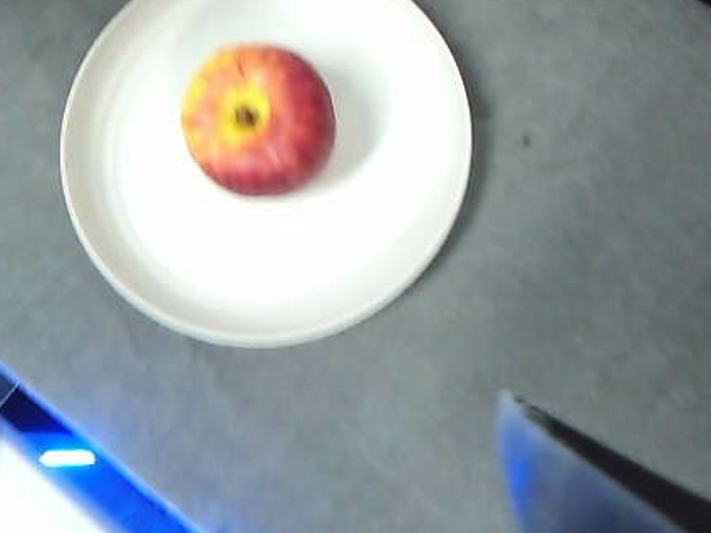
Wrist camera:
Looking down the gripper's axis, the fingertips are behind the apple by 0.220 meters.
Looking down the gripper's axis, the fingertips are behind the plate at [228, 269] by 0.236 meters.
In tool coordinates, the vertical delta from the gripper's pointing axis to the apple is 0.013 meters up.
